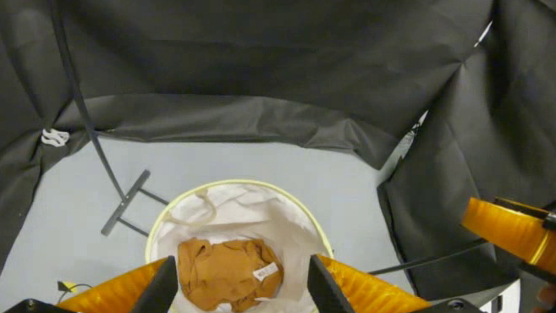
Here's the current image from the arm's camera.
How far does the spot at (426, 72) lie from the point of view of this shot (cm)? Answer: 91.6 cm
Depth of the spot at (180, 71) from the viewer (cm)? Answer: 77.3 cm
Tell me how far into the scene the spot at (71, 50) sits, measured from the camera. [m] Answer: 0.582 m
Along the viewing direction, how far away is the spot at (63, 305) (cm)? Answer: 6.8 cm
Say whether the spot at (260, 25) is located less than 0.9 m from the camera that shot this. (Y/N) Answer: Y
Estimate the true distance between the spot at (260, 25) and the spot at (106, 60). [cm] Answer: 48.5 cm
